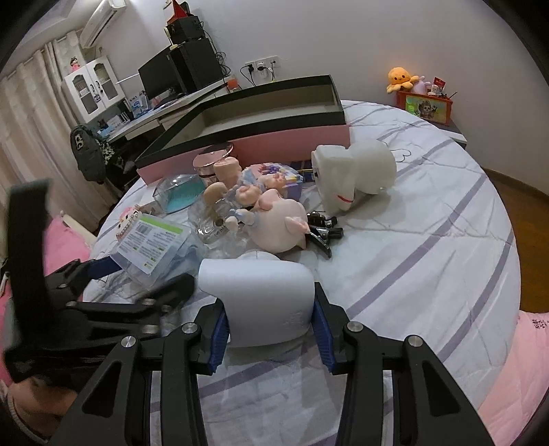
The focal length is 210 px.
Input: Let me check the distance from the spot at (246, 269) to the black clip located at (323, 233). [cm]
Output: I'd say 6.7 cm.
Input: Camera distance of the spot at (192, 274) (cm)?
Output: It's roughly 15.3 cm from the lens.
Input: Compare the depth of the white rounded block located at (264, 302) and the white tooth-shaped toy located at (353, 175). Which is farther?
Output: It would be the white tooth-shaped toy.
